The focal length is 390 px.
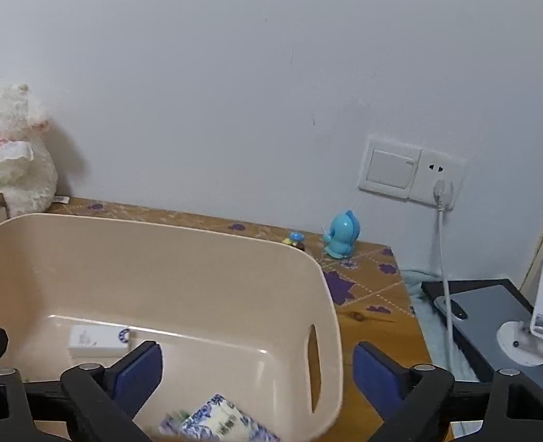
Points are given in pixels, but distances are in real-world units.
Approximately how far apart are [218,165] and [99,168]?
8.43 inches

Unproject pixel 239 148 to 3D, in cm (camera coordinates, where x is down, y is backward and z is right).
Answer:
(-11.4, -60.4, -5.0)

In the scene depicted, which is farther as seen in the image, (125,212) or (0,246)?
(125,212)

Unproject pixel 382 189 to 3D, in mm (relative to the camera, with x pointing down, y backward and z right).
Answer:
(-54, -613, 181)

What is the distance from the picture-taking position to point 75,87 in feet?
1.860

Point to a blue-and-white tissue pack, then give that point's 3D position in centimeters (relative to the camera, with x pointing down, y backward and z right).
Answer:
(220, 424), at (15.2, -26.3, -3.8)

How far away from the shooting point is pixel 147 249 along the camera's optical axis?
34.0 cm

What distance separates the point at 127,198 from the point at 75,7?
0.352 m

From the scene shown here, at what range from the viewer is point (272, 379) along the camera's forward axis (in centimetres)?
33.6

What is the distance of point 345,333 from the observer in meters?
0.420

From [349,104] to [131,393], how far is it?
1.776 feet

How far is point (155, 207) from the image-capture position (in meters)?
0.653

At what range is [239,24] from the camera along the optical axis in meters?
0.523

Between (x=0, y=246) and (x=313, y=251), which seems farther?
(x=313, y=251)

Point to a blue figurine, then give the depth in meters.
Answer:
(342, 234), 0.561 meters

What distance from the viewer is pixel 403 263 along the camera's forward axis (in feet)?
2.203

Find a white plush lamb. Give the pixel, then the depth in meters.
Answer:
(12,147), 0.493 meters

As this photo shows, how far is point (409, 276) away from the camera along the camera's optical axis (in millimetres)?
649

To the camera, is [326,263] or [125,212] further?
[125,212]

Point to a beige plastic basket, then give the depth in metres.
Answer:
[142, 231], 0.335 metres

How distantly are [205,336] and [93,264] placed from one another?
0.131 m
